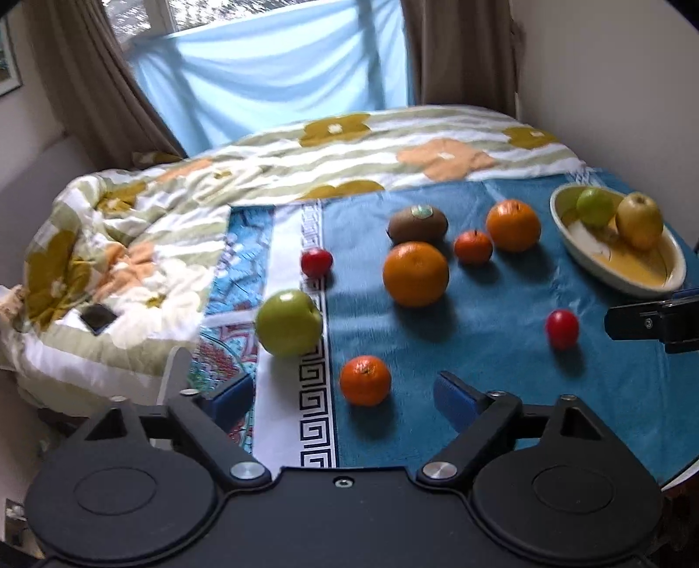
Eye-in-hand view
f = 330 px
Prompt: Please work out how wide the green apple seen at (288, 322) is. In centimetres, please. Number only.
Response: 5.5

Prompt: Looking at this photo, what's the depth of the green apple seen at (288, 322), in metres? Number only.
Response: 0.250

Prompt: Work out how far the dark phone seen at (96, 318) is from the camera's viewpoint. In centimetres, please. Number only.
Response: 65.6

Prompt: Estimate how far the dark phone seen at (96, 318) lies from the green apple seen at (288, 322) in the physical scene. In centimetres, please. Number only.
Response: 71.5

